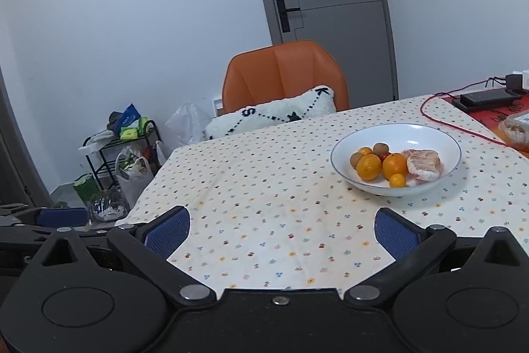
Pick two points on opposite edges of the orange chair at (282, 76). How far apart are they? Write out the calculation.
Real size ≈ 45.6 cm
Edge pixels: (224, 77), (343, 75)
Size in pixels = √((343 - 224)² + (77 - 75)²) = 119 px
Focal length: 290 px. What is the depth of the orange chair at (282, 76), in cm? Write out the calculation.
Distance = focal length × real size / size in pixels = 290 × 45.6 / 119 = 111.1 cm
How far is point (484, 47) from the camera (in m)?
1.000
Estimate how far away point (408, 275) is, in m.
0.062
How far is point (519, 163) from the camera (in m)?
0.355
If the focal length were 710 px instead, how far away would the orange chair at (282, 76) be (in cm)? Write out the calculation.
Distance = focal length × real size / size in pixels = 710 × 45.6 / 119 = 272.1 cm
